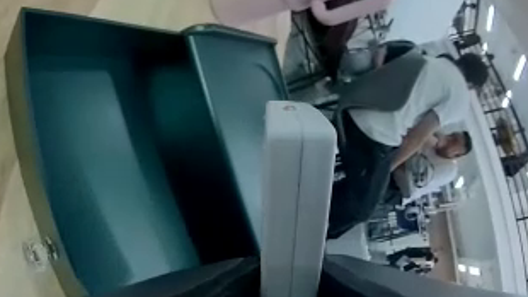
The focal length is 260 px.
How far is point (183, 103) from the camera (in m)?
0.203
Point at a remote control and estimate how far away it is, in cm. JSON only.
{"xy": [298, 202], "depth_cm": 7.4}
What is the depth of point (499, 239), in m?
3.886
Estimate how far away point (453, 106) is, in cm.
94.5
